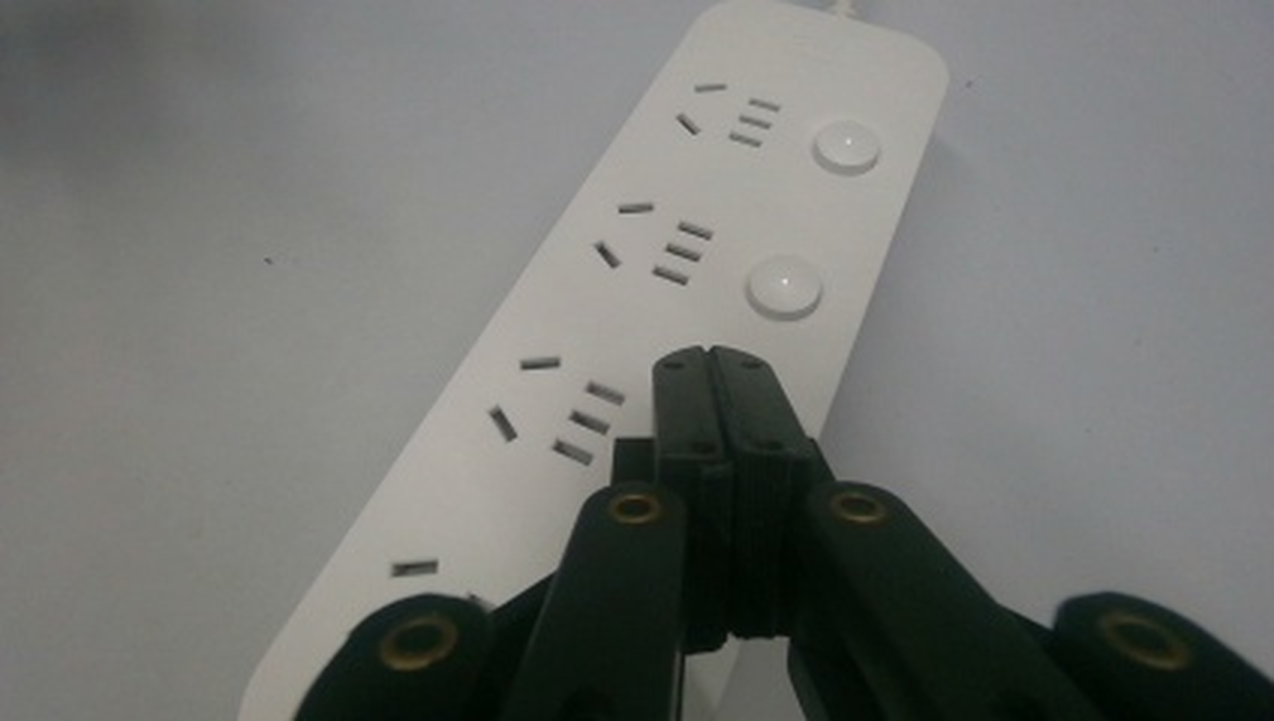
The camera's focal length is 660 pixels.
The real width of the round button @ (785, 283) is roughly 1.5 centimeters.
